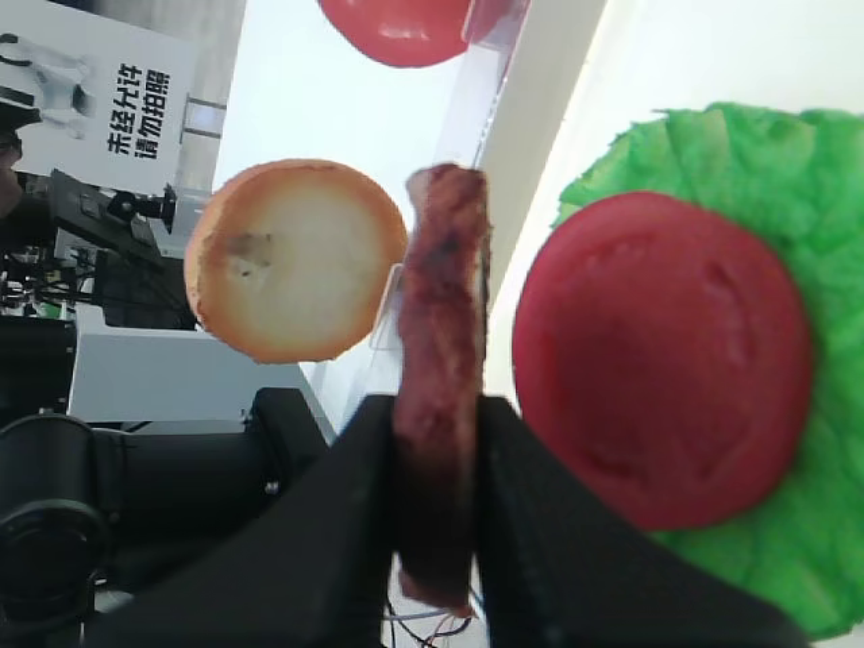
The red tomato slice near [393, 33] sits 24 centimetres from the camera.
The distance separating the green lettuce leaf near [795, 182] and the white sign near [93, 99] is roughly 305 centimetres.
